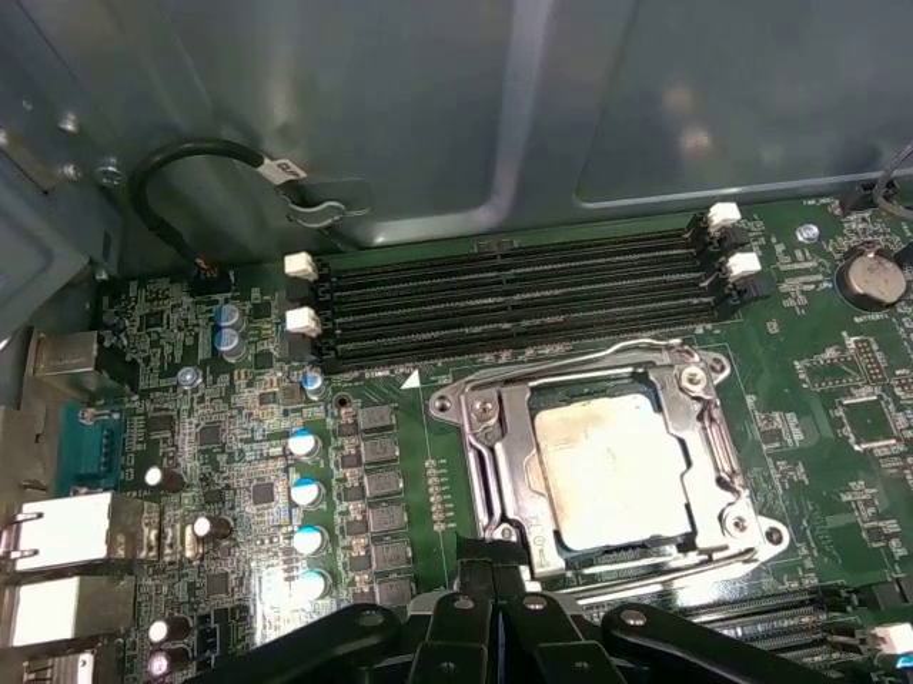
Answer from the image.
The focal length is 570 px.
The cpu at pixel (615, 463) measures 46 millimeters across.
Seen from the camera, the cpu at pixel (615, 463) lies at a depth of 174 millimeters.
